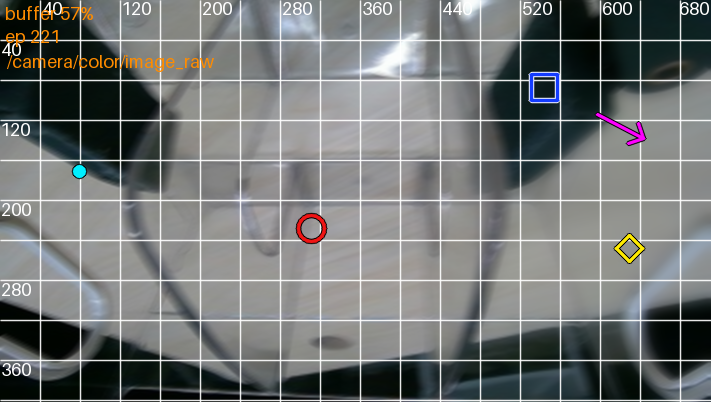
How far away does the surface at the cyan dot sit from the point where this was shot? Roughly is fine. 247 mm
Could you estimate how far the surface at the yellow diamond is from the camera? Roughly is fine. 284 mm
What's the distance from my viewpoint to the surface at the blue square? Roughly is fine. 66 mm
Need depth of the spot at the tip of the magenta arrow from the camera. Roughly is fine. 205 mm
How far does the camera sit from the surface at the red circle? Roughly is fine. 282 mm
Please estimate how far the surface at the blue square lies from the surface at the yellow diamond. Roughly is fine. 290 mm
